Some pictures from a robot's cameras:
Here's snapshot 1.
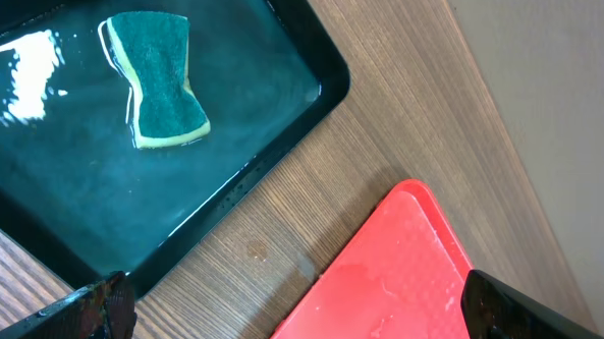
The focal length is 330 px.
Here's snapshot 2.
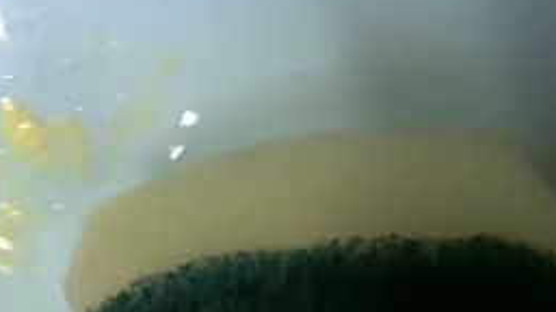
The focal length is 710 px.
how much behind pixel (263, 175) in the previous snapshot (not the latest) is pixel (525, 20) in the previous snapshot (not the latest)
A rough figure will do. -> Roughly 136 mm.
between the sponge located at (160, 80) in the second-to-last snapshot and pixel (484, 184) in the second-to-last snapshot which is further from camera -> Pixel (484, 184) in the second-to-last snapshot.
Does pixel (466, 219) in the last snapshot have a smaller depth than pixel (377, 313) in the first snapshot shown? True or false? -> True.
